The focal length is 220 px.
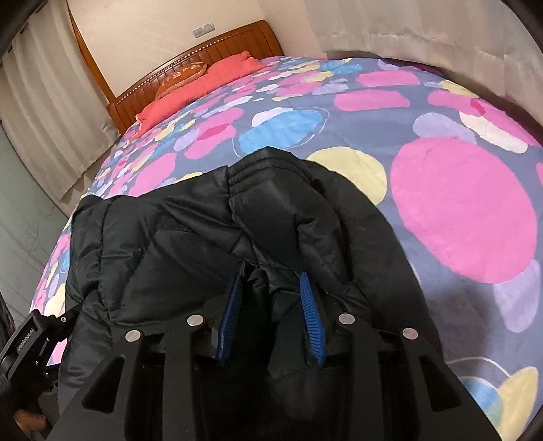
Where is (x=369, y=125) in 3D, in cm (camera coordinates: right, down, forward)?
(12.7, -12.4, 23.9)

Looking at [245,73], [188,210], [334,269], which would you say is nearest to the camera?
[334,269]

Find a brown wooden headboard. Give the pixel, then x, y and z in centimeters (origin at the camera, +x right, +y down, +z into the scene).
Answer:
(214, 49), at (-43.0, -130.2, 119.8)

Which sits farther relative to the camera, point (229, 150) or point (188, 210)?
point (229, 150)

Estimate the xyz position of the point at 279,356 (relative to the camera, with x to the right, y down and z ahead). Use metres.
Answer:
(0.004, 0.080, 0.108)

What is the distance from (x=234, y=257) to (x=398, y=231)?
12.4 cm

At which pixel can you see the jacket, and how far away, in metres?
(200, 237), 0.158 metres

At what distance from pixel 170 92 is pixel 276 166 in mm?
1355

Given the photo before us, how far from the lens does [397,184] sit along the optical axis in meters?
0.17

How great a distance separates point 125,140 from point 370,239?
1.75m

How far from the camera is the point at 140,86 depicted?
4.045 ft

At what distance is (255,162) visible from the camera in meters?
0.15

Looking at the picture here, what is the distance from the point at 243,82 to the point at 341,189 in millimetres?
918

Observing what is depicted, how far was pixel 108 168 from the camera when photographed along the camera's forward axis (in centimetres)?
91.2

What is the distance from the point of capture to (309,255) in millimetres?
120

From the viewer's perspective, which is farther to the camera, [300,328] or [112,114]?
[112,114]

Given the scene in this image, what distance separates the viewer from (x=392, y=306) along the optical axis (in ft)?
0.34

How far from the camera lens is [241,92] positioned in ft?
2.16

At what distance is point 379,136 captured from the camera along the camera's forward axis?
0.715 ft

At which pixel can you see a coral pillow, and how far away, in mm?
[200,87], 1030 mm
